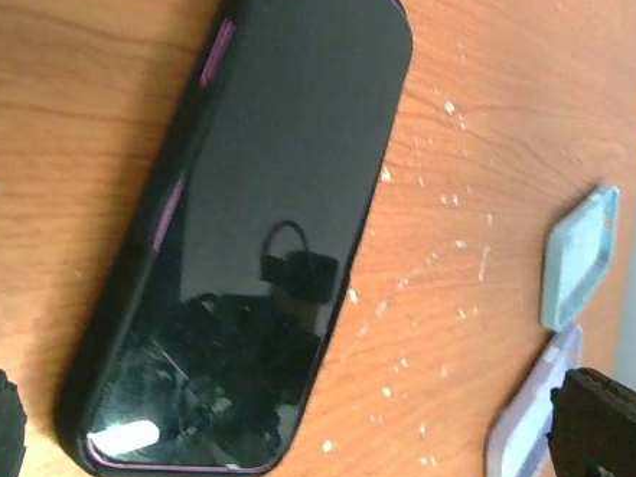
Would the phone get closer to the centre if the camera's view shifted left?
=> yes
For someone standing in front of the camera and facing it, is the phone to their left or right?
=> right
